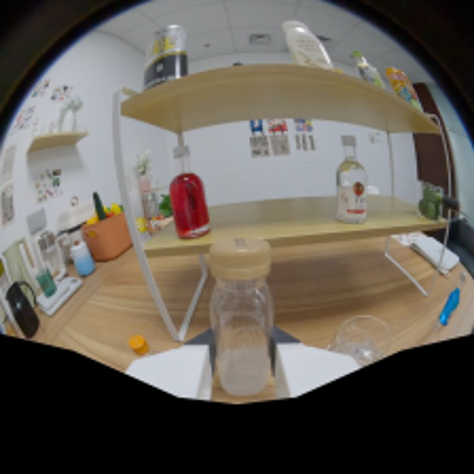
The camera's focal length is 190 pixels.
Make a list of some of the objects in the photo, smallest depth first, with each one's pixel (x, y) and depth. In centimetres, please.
1. orange bottle cap: [136, 343], 13.0 cm
2. clear wine glass: [365, 339], 14.0 cm
3. wooden two-tier shelf: [216, 96], 16.5 cm
4. red liquid bottle: [187, 193], 17.6 cm
5. brown basket: [108, 238], 54.0 cm

